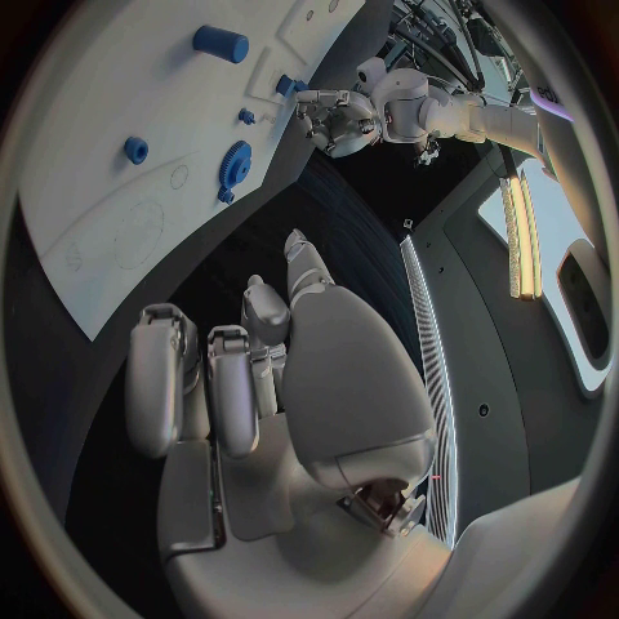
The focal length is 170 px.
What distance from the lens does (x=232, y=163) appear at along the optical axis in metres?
0.193

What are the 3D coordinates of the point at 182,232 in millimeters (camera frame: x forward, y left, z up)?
(193, 164, 82)

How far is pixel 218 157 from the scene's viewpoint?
175mm

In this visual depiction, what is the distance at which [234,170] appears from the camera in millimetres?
204

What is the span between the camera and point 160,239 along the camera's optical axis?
15.6 centimetres

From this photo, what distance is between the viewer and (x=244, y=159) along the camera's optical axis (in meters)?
0.204

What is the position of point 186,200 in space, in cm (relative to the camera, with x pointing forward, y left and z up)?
(16.6, 14.2, 10.5)

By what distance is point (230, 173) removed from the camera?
0.203 metres

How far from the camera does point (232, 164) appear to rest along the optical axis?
19.5 centimetres

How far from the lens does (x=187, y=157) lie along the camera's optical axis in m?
0.129

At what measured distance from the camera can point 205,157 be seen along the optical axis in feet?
0.506
